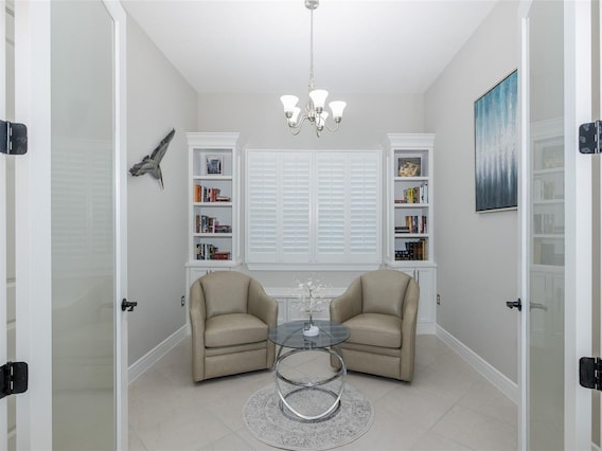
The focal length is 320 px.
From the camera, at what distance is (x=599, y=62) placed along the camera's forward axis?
1052 millimetres

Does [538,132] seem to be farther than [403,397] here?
No

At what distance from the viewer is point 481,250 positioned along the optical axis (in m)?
2.98

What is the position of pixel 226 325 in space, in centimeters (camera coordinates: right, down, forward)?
(-65, 88, 284)

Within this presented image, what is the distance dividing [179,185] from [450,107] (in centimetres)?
326

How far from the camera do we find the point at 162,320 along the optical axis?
347 cm

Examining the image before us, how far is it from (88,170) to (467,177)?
10.4ft

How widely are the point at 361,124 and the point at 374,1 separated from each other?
189 cm

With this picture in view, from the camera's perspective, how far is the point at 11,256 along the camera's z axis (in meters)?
1.05

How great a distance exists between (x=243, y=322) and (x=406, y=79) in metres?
3.42

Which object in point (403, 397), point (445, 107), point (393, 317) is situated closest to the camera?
point (403, 397)

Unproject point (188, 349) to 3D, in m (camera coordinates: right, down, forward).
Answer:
(-1.25, 1.38, 3.60)

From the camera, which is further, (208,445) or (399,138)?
(399,138)

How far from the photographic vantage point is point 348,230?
4.27 metres

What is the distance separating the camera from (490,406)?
2377 millimetres

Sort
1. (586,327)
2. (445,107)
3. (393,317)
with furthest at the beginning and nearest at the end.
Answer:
(445,107) > (393,317) > (586,327)

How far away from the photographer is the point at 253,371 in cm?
296

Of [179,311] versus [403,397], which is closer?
[403,397]

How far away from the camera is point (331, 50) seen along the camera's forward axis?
131 inches

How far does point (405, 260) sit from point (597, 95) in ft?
10.2

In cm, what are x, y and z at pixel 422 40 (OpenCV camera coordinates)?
(119, -181, 313)

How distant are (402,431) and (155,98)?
362 cm

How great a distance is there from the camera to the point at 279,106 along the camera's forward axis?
4.38m
